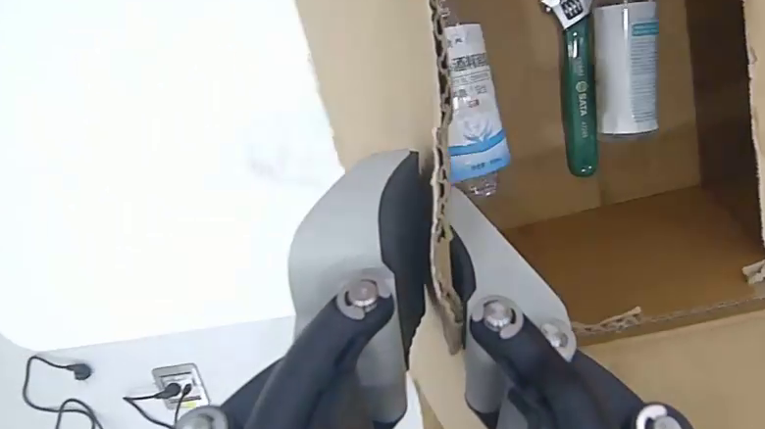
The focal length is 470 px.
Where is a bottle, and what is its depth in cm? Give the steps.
Position in the image: (627, 29)
Edges: (595, 29), (658, 27)
Span in pixels = √((658 - 595)² + (29 - 27)²) = 63 px
True span ≈ 3.9 cm
Depth = focal length · true span / span in pixels = 470 · 3.9 / 63 = 29.1 cm
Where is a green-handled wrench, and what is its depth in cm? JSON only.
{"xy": [570, 1], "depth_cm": 30.7}
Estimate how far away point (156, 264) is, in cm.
39.1
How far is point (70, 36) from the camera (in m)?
0.345
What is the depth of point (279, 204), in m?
0.374
